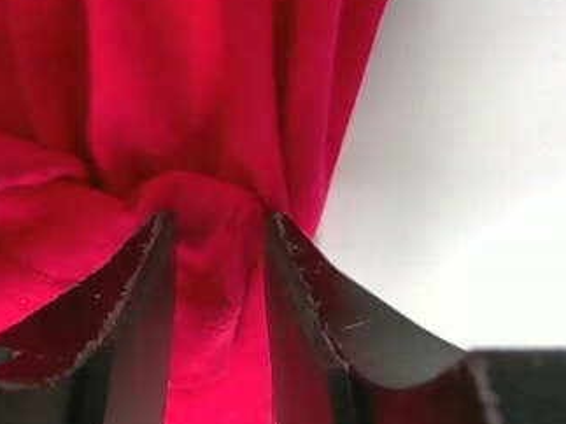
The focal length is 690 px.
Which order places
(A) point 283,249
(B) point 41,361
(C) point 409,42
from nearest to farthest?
(B) point 41,361 < (A) point 283,249 < (C) point 409,42

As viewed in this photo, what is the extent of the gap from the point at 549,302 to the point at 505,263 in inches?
0.56

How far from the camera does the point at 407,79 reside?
0.475 feet

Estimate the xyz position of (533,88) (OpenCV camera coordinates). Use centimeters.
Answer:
(5.0, -2.5, 14.0)

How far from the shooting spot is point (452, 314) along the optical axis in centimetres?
17.6

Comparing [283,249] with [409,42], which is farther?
[409,42]

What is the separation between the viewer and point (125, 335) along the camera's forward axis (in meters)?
0.083

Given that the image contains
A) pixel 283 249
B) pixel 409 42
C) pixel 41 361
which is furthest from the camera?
pixel 409 42

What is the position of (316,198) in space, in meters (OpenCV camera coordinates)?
(0.007, -0.003, 0.152)

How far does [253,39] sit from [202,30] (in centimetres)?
1.1

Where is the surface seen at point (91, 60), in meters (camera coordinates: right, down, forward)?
(-0.041, -0.032, 0.141)

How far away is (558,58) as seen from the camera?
13.5 cm

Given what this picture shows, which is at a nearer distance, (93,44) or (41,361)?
(41,361)

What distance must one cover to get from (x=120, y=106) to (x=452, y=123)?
71 millimetres

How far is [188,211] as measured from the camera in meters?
0.149

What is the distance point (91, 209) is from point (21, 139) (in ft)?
0.077

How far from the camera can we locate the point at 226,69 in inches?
5.35

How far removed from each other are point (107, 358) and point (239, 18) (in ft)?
0.258

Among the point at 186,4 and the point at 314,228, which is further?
the point at 314,228

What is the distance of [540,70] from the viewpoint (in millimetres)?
137

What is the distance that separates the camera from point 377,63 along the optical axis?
14.4 cm

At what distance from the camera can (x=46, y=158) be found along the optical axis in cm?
15.1

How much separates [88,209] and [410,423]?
120 mm
